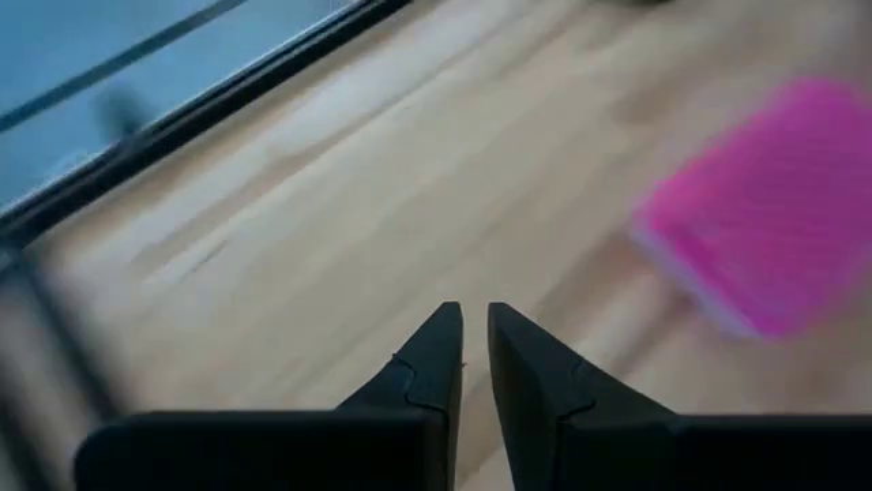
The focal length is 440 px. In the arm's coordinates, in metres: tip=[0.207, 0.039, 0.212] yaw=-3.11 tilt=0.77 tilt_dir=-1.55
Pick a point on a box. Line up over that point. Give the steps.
Box: at (777, 205)
Where the gripper would land: (449, 403)
Offset right in the picture ≈ 0.221 m
Offset up in the picture ≈ 0.121 m
Picture right, in the arm's axes = (cos(yaw), sin(yaw)) = (cos(-3.11), sin(-3.11)) = (-1.000, -0.032)
Picture up, in the arm's axes = (-sin(yaw), cos(yaw)) = (0.032, -1.000)
Move = offset right × picture right + offset up × picture up = 0.221 × (-1.000, -0.032) + 0.121 × (0.032, -1.000) = (-0.217, -0.128) m
Goal = tip + move = (0.207, 0.039) + (-0.217, -0.128) = (-0.010, -0.089) m
Length of the move = √((-0.217)² + (-0.128)²) = 0.252 m
Lined up before the move (within 0.02 m)? 0.252 ≥ 0.02, so no
